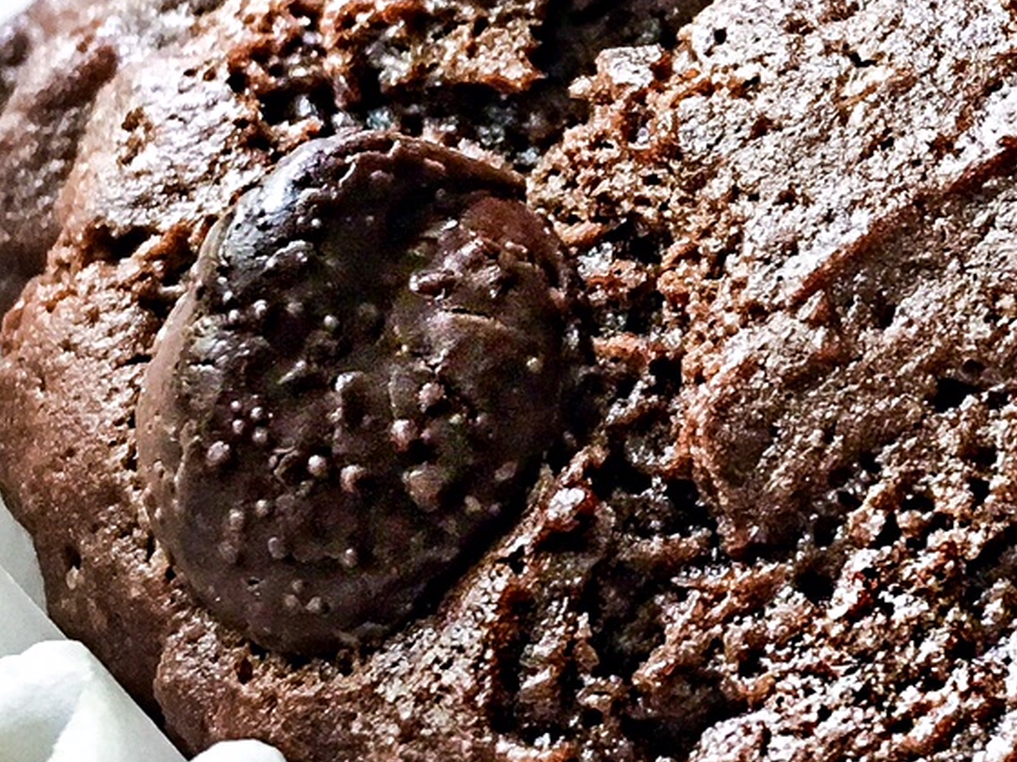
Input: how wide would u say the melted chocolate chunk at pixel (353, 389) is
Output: The true width of the melted chocolate chunk at pixel (353, 389) is 0.6 inches.
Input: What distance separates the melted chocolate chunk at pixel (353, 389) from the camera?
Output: In this image, the depth of the melted chocolate chunk at pixel (353, 389) is roughly 5.7 inches.
